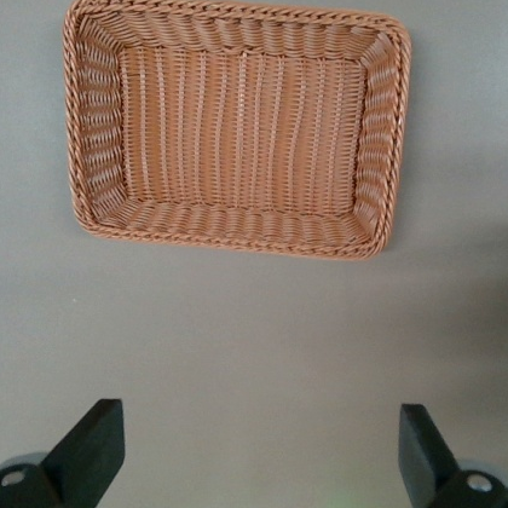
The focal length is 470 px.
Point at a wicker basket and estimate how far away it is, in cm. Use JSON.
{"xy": [232, 125], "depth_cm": 53.3}
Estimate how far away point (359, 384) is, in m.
0.61
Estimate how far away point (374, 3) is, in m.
0.49
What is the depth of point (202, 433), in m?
0.64
